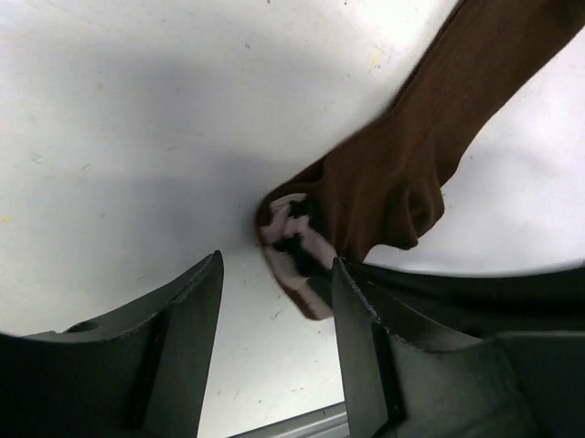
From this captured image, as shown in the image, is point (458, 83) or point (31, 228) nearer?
point (31, 228)

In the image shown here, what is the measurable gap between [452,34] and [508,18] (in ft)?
0.14

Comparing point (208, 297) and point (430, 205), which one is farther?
point (430, 205)

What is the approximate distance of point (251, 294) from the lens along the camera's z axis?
196 millimetres

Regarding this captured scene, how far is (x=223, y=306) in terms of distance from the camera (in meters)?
0.19

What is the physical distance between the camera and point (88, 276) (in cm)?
14.3

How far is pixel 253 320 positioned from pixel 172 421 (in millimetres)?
119

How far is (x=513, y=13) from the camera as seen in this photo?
19.1 centimetres

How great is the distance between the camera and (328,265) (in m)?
0.18

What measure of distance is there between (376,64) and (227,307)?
5.65 inches

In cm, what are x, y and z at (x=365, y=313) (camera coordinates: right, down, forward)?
(1.8, 2.2, 8.6)

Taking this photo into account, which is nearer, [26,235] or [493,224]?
[26,235]

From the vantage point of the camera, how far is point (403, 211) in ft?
0.70

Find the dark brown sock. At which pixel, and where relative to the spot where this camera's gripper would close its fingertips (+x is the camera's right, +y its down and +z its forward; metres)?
(393, 182), offset (0.064, -0.040, 0.055)

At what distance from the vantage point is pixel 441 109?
19.8 cm

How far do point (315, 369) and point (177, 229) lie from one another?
0.17m

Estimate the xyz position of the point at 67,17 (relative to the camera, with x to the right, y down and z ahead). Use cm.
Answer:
(-6.5, -5.9, 10.3)

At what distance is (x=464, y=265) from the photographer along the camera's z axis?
32.2 centimetres
